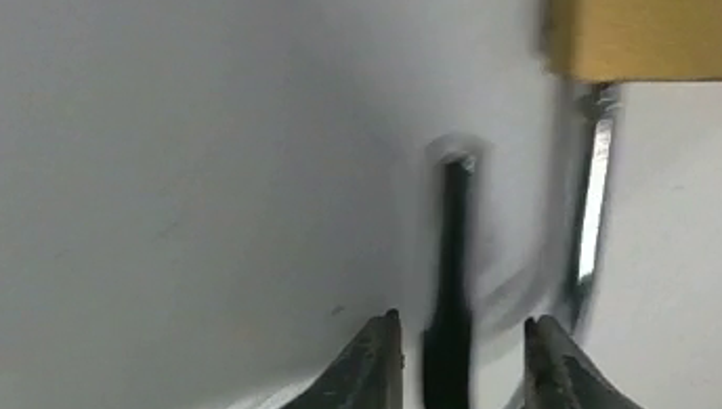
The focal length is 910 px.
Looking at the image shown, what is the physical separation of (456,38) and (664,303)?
3.01 inches

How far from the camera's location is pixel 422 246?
0.151 metres

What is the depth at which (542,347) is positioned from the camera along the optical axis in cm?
12.3

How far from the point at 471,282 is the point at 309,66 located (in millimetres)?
49

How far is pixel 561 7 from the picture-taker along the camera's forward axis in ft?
0.464

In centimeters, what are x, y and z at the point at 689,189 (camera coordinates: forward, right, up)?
(17.3, 6.5, 0.3)

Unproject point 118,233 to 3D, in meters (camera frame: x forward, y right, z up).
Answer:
(0.129, -0.033, -0.004)

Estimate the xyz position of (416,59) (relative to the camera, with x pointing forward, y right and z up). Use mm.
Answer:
(140, 9, 22)

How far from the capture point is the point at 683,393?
0.192m

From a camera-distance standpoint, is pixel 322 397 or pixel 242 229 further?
pixel 242 229

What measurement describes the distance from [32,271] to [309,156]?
41 millimetres

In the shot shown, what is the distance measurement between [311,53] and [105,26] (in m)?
0.028

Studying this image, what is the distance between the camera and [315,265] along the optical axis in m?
0.144

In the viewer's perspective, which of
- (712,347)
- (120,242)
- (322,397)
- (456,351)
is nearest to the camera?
(322,397)

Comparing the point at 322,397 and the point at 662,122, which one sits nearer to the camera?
the point at 322,397

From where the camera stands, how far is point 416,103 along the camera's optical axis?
142 mm

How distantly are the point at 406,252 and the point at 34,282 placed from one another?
0.056m

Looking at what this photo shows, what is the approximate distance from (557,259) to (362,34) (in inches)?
2.29

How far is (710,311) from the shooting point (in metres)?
0.187

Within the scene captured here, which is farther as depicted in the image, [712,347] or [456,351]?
[712,347]

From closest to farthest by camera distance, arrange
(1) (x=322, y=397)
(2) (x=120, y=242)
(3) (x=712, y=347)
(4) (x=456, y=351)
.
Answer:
(1) (x=322, y=397) → (2) (x=120, y=242) → (4) (x=456, y=351) → (3) (x=712, y=347)

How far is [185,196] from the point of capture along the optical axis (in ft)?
0.431

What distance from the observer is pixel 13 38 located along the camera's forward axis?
0.116m
